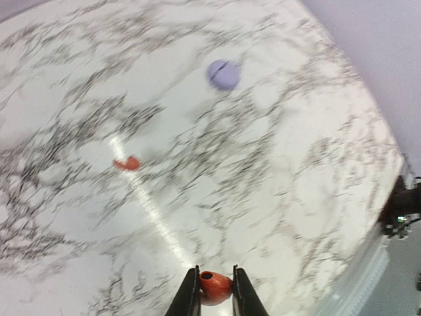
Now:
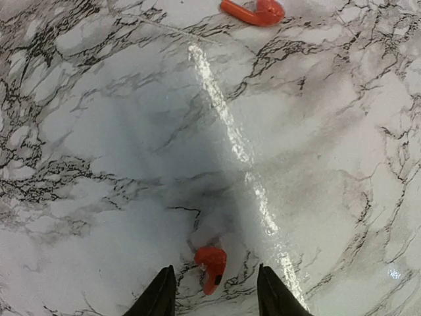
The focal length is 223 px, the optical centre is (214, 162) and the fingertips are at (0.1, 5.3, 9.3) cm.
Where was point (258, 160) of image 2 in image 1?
[135, 229]
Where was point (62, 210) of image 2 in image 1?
[49, 261]
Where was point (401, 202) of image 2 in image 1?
[224, 239]
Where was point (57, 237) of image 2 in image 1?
[45, 276]
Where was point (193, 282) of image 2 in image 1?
[117, 290]
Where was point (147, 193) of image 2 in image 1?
[91, 248]
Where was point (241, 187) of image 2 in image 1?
[130, 241]
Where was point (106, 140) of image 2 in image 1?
[70, 226]
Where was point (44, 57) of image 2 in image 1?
[33, 182]
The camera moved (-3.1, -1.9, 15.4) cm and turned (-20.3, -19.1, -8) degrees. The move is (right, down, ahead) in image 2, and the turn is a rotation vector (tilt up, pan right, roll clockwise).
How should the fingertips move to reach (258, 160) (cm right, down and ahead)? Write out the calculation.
Match in image 1: (135, 229)
Lens distortion: too large to triangulate
Estimated depth: about 10.6 cm
Right of the camera = (x - centre x) * depth / focal length = (258 - 214) * 10.6 / 223 = 2.1 cm
Down from the camera = (y - centre y) * depth / focal length = (160 - 162) * 10.6 / 223 = -0.1 cm
From the fingertips = (right, down, depth) - fingertips = (2.1, -0.1, 10.6) - (0.1, 5.3, 9.3) = (2.0, -5.4, 1.3) cm
Is that point where the fingertips would close? no
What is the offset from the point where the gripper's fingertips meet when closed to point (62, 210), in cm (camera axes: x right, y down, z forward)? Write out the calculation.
Match in image 1: (49, 261)
Lens distortion: too large to triangulate
Estimated depth: about 10.7 cm
Right of the camera: about -8.9 cm
Down from the camera: about 2.8 cm
From the fingertips = (right, down, depth) - fingertips = (-8.9, 2.8, 10.7) - (0.1, 5.3, 9.3) = (-9.0, -2.5, 1.4) cm
Is that point where the fingertips would close? no
